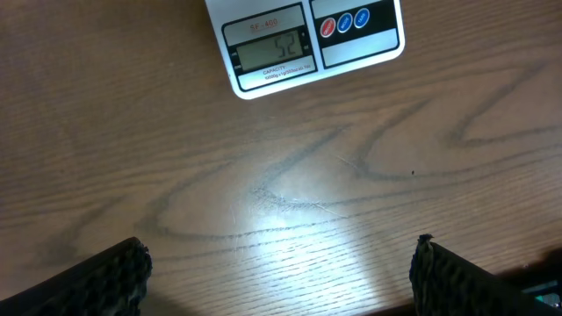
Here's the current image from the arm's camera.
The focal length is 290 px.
The camera sees the display at (277,48) at a depth of 23.4 cm.
The white scale at (293,42) lies at roughly 23.4 cm from the camera.
The estimated distance from the display at (277,48) to the white scale at (293,42) is 1.4 cm.
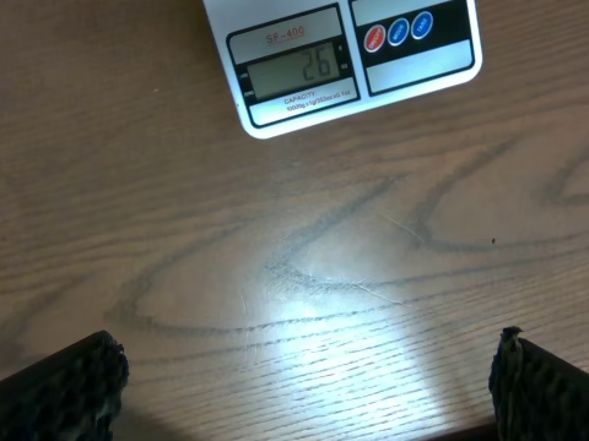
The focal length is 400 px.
The camera sees the white scale at (327,59) at a depth of 23.4 cm.
The display at (304,67) lies at roughly 23.4 cm from the camera.
The estimated distance from the display at (304,67) to the white scale at (327,59) is 1.4 cm.
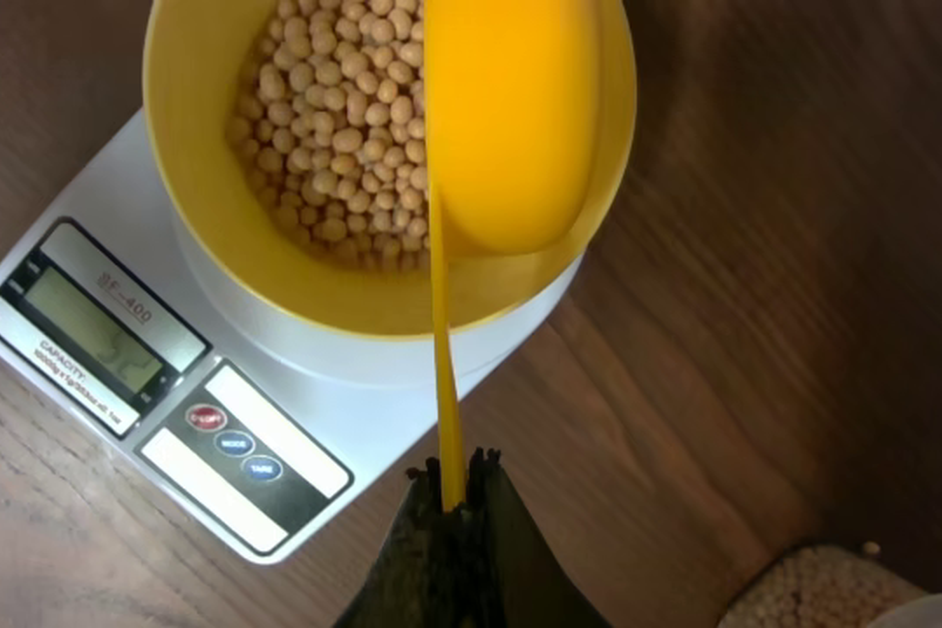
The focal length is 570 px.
The camera sees the pale-yellow bowl at (368,304) at a depth of 15.8 cm.
The white scale at (260,409) lies at roughly 21.1 cm from the camera.
The estimated distance from the display at (54,297) to the white scale at (260,409) is 8.3 cm.
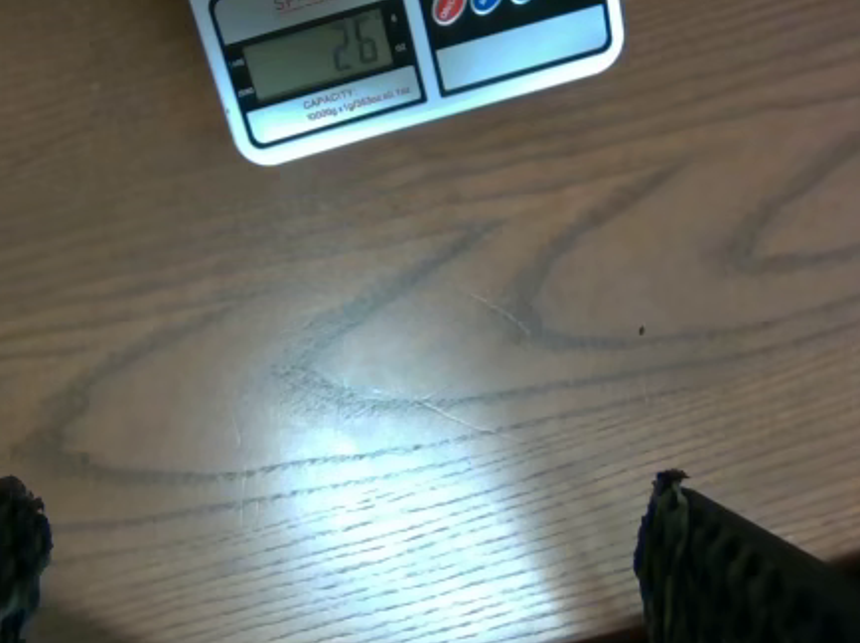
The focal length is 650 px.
The camera sees the white scale at (372,36) at a depth of 23.4 cm.
The display at (336,50) lies at roughly 23.4 cm from the camera.
The estimated distance from the display at (336,50) to the white scale at (372,36) is 1.4 cm.
